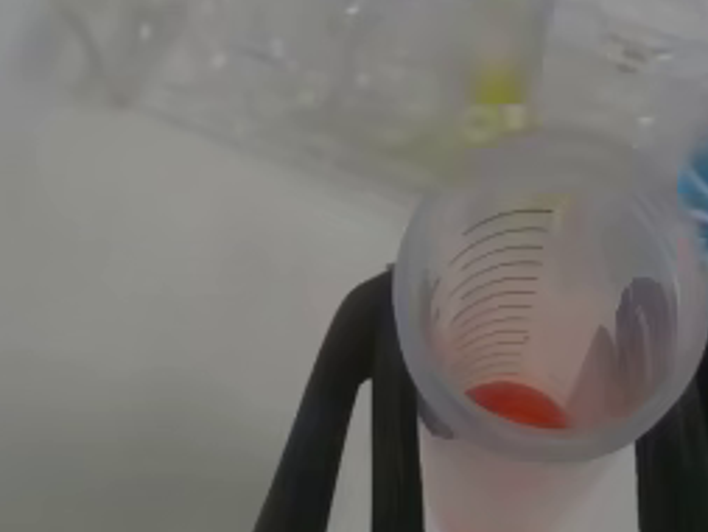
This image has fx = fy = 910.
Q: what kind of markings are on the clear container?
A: it has a row of thin, dark, curved lines like a measuring scale.
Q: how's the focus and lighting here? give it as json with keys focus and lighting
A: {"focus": "soft, with a blurry background", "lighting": "dim and greyish"}
Q: What's the camera depth reading for the point located at (370, 29)? Report lengths in cm.
A: 35 cm
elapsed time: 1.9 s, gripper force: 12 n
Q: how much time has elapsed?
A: 1.9 seconds
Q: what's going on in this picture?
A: a clear plastic tube or cup with a little red-orange stuff at the bottom is seen from above between black gripper-like parts, with blurry clear plastic items on a pale surface behind it.
